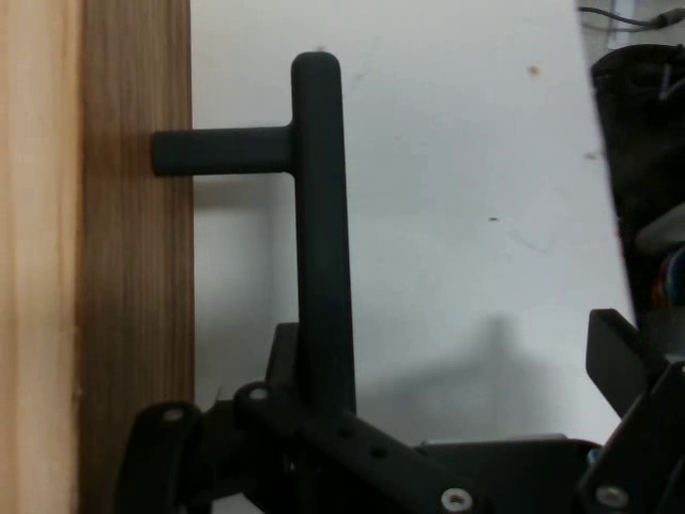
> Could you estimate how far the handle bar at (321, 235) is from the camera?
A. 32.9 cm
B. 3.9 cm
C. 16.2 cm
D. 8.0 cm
C. 16.2 cm
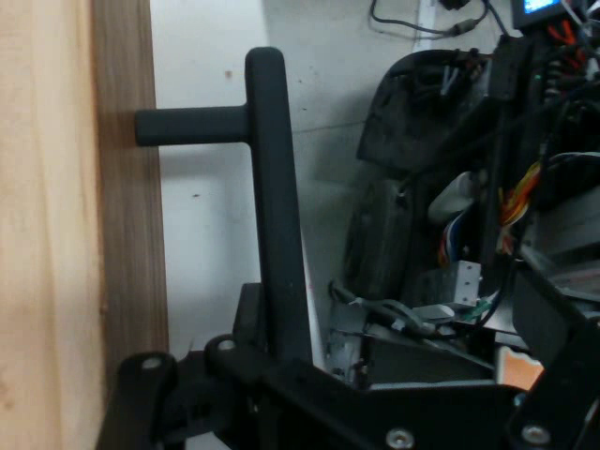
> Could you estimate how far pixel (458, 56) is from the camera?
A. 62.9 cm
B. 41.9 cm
A. 62.9 cm
